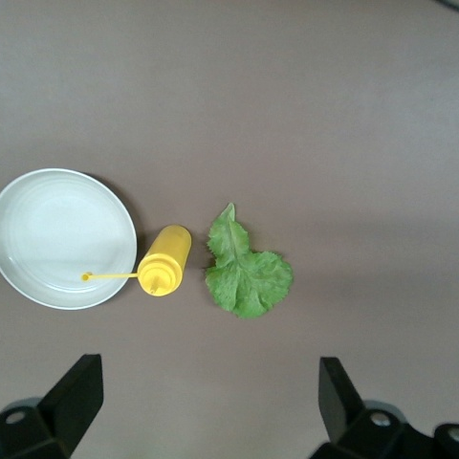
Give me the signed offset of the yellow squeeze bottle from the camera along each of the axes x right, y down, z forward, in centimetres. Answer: (-7.8, 3.6, 38.4)
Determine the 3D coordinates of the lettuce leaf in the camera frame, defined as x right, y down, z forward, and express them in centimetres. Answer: (1.4, 7.3, 53.3)
